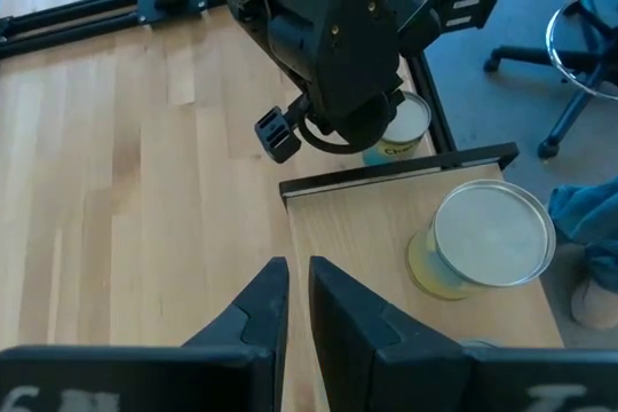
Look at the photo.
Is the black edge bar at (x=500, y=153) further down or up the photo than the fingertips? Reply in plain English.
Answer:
The black edge bar at (x=500, y=153) is further up in the photo.
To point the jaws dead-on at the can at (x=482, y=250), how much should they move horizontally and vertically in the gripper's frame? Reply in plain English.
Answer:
Go 12.7 centimetres to the right and 4.6 centimetres down.
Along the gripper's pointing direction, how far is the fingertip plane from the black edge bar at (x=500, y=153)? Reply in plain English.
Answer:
22.0 centimetres more.
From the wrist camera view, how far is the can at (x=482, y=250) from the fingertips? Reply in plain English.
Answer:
Estimated at 17.4 centimetres.
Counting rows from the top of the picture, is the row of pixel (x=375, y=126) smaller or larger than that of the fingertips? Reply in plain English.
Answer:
The row number is smaller for pixel (x=375, y=126).
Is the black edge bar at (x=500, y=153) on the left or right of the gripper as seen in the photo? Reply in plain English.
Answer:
Should be right.
